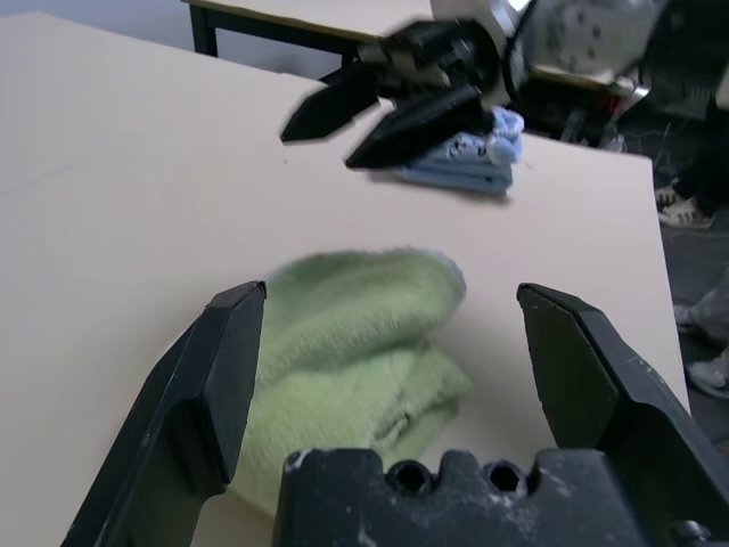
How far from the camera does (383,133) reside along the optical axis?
0.206 m

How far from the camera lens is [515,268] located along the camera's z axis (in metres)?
0.404

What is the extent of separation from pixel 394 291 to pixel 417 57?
127mm

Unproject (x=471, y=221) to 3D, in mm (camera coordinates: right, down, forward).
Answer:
(109, -56, 462)

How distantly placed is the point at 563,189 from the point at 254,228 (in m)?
0.368

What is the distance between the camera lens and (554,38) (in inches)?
9.19

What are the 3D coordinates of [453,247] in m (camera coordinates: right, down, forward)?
(0.083, -0.026, 0.421)

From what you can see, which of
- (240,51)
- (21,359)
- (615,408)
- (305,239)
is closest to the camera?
(615,408)

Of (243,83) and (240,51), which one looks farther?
(240,51)

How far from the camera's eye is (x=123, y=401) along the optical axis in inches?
10.31

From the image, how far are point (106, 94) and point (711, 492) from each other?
2.626 ft

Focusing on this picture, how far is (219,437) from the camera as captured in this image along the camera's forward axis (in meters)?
0.084

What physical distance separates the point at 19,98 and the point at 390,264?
65.4cm

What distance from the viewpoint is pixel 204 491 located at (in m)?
0.086

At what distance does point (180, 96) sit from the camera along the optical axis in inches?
26.97

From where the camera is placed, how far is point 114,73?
744mm

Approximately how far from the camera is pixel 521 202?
50.6 cm

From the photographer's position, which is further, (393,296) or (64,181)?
(64,181)

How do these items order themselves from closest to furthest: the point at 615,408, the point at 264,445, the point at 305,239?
1. the point at 615,408
2. the point at 264,445
3. the point at 305,239

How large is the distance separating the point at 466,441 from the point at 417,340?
7.0 centimetres

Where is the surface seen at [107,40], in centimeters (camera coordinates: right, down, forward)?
(-51.8, -47.6, 89.9)

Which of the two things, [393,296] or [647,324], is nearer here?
[393,296]

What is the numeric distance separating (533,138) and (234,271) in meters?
0.507
